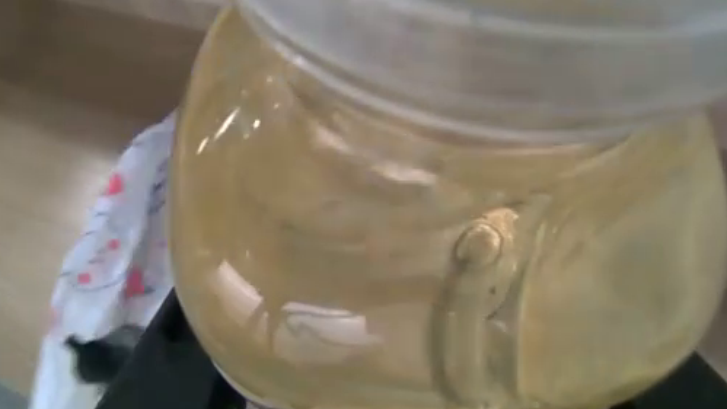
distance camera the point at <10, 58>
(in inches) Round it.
26
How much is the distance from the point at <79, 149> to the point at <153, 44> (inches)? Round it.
7
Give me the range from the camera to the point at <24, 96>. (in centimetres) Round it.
66
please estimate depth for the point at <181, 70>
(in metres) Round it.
0.64
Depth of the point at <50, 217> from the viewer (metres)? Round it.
0.56
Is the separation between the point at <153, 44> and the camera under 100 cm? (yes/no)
Yes.
